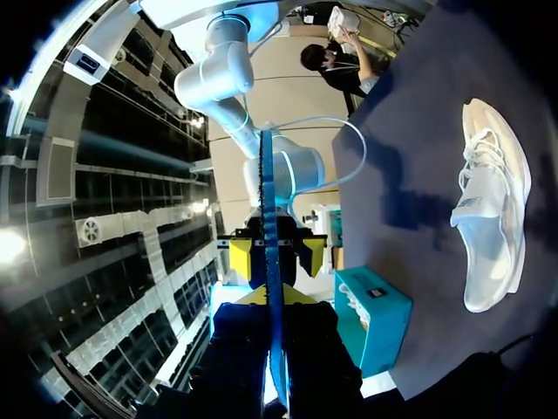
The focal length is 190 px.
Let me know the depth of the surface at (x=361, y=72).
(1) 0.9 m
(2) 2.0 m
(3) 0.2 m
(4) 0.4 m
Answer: 1
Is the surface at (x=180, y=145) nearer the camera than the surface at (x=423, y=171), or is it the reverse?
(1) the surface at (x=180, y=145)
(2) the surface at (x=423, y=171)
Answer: 2
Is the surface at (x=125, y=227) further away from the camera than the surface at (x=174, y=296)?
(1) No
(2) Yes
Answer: 1
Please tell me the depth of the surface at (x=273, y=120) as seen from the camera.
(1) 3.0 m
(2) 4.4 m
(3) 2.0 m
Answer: 3
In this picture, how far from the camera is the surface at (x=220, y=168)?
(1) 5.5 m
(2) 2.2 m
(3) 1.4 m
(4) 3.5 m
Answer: 2
